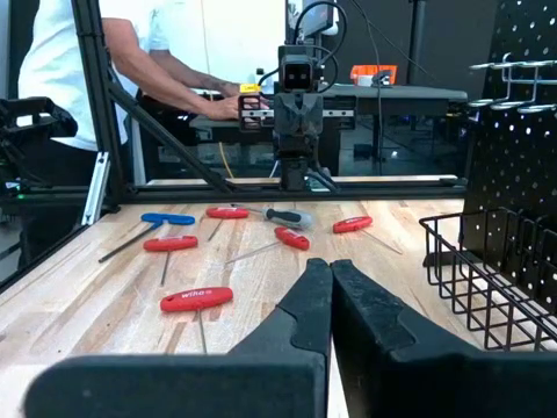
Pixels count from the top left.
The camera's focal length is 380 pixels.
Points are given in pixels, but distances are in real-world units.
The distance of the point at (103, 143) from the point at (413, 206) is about 0.607 metres.
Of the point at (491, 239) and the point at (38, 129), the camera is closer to the point at (491, 239).
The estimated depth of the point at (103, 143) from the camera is 0.725 metres.
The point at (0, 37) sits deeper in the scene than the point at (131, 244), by 1.610 metres.
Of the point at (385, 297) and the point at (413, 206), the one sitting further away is the point at (413, 206).
